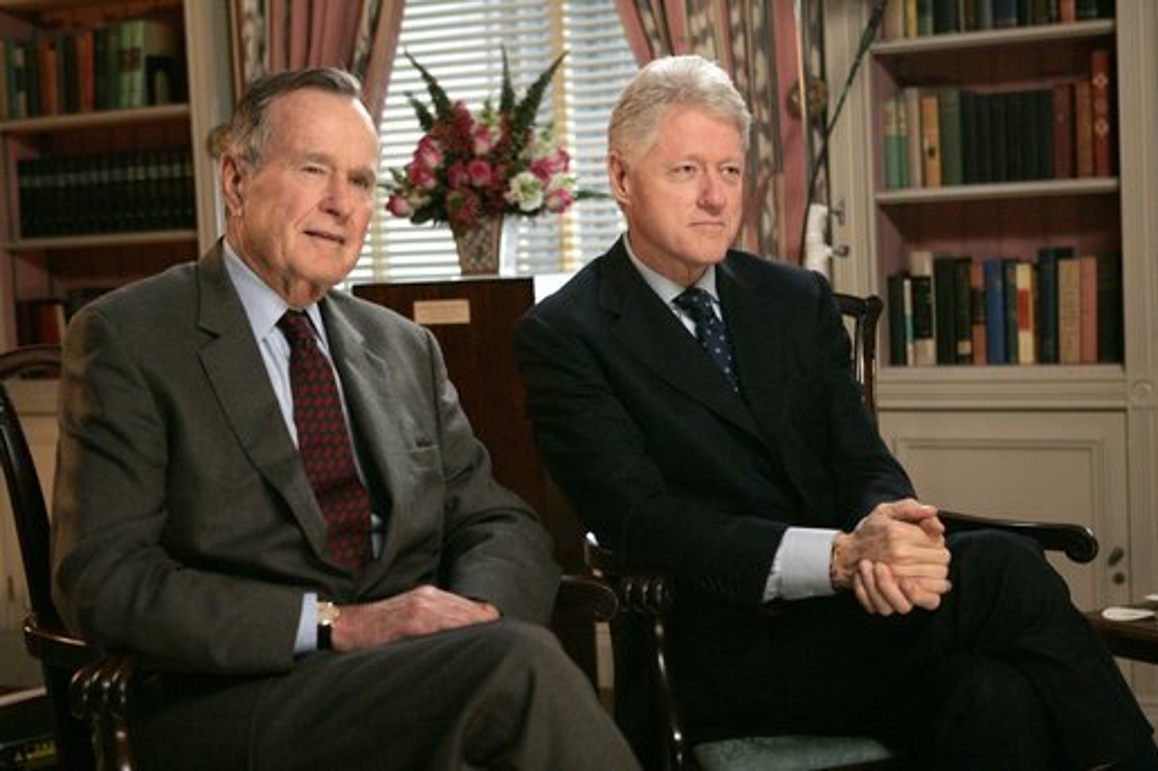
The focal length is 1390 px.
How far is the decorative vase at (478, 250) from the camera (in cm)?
336.9
